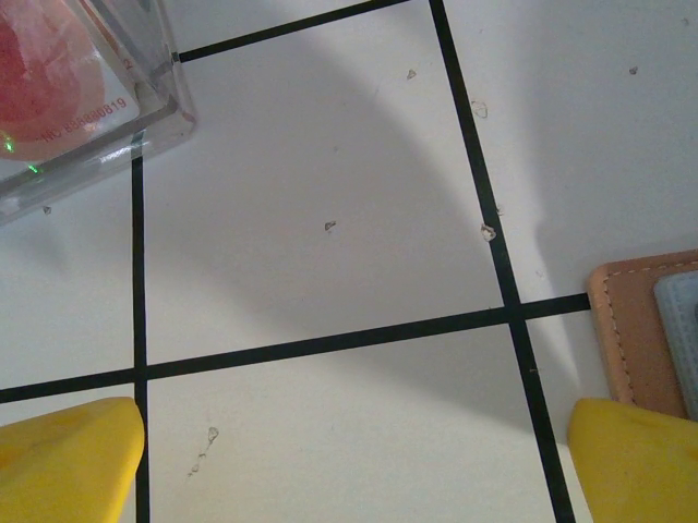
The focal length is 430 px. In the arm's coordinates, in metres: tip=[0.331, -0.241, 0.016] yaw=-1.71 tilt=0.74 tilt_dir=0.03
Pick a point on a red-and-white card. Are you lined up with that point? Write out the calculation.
Red-and-white card: at (53, 77)
Where the gripper would land if it went straight down: (360, 416)
Offset right in the picture: about -0.082 m
Offset up in the picture: about 0.089 m
Picture right, in the arm's axes = (cos(yaw), sin(yaw)) = (cos(-1.71), sin(-1.71)) = (-0.139, -0.990)
Picture up, in the arm's axes = (-sin(yaw), cos(yaw)) = (0.990, -0.139)
Move = offset right * picture right + offset up * picture up = -0.082 * (-0.139, -0.990) + 0.089 * (0.990, -0.139) = (0.100, 0.069) m
New position = tip + move = (0.331, -0.241) + (0.100, 0.069) = (0.431, -0.172) m
Distance to move = sqrt(0.100^2 + 0.069^2) = 0.121 m
Lined up (within 0.02 m)? 0.121 >= 0.02, so no
